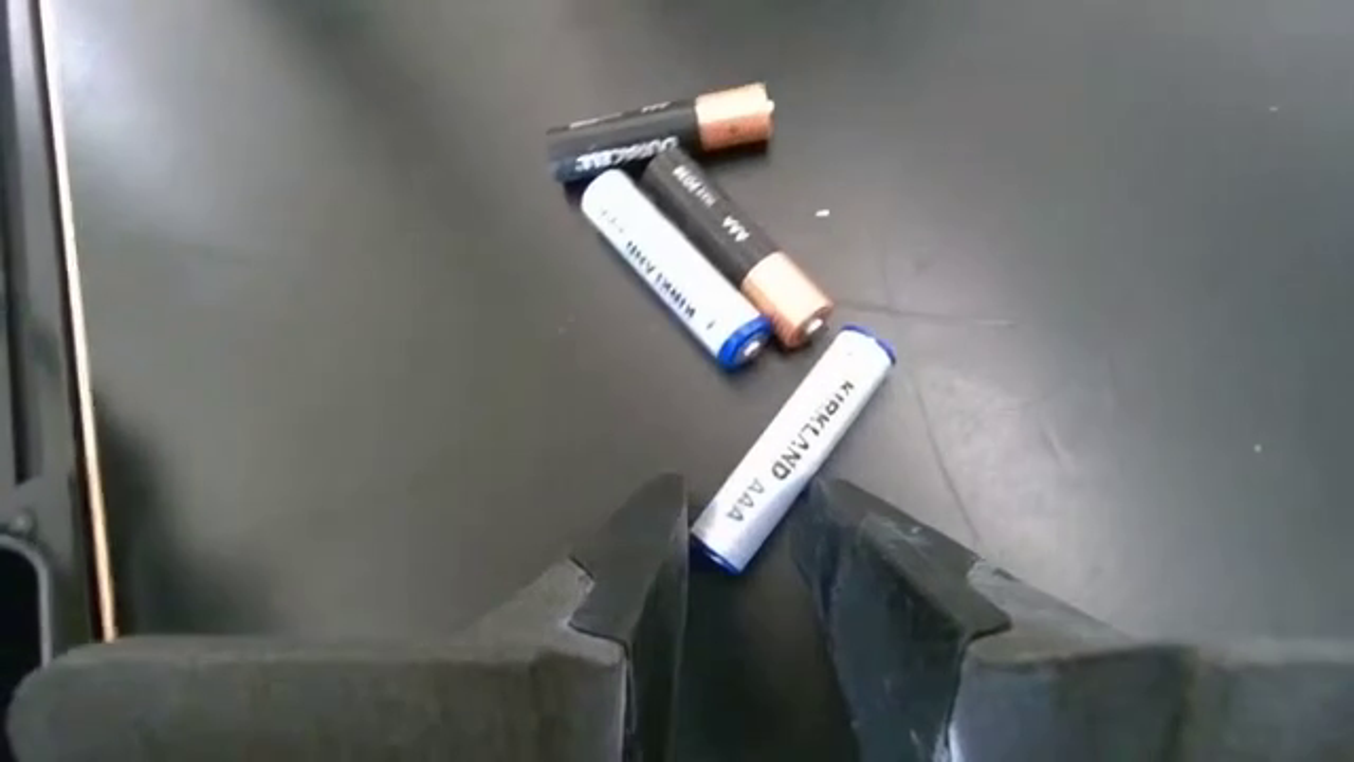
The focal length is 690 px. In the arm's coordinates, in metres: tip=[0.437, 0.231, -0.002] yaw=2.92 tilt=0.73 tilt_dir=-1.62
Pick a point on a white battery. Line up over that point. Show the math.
White battery: pixel (783, 458)
Going straight down, the gripper lands at: (750, 503)
Offset right in the image ~ 0.005 m
Offset up in the image ~ 0.003 m
Image right, in the arm's axes = (cos(yaw), sin(yaw)) = (cos(2.92), sin(2.92)) = (-0.976, 0.220)
Image up, in the arm's axes = (-sin(yaw), cos(yaw)) = (-0.220, -0.976)
Move = offset right * image right + offset up * image up = 0.005 * (-0.976, 0.220) + 0.003 * (-0.220, -0.976) = (-0.006, -0.002) m
Target = tip + move = (0.437, 0.231) + (-0.006, -0.002) = (0.431, 0.229) m
Length of the move = sqrt((-0.006)**2 + (-0.002)**2) = 0.006 m
Lined up already (within 0.02 m)? 0.006 < 0.02, so yes
